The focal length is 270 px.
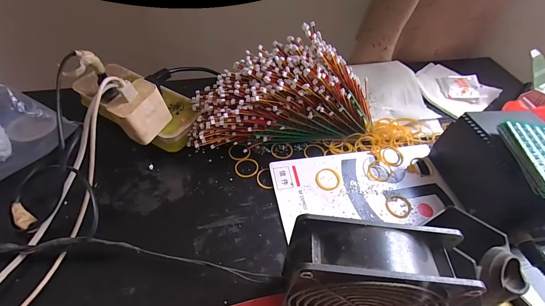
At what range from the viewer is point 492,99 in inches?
18.56

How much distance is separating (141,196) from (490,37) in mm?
676

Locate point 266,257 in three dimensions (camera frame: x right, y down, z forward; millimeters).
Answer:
(-6, 111, 288)

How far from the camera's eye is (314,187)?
34.3 centimetres

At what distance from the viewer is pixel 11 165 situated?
13.11 inches

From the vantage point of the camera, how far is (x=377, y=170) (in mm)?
369

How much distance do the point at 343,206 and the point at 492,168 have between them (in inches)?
6.45

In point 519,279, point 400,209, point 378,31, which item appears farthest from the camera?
point 378,31

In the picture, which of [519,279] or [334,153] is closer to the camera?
[519,279]

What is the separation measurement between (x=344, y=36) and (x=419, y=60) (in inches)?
12.49

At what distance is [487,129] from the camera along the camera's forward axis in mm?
313

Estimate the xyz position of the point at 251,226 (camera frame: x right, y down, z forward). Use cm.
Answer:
(-2.3, 8.3, 30.9)

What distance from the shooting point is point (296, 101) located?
334 mm

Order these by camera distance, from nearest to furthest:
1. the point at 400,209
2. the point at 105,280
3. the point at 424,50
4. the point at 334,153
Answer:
the point at 105,280 → the point at 400,209 → the point at 334,153 → the point at 424,50

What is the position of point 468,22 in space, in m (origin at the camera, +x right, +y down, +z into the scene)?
(0.352, -0.235, 0.490)

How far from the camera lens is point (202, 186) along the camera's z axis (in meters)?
0.336

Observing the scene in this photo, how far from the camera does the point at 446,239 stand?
194 millimetres

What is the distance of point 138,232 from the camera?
0.942 feet

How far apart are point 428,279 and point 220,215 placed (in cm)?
21.4

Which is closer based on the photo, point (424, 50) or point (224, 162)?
point (224, 162)

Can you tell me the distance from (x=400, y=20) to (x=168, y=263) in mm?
486

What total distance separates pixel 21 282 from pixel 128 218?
0.101m

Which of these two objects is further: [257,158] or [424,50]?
[424,50]
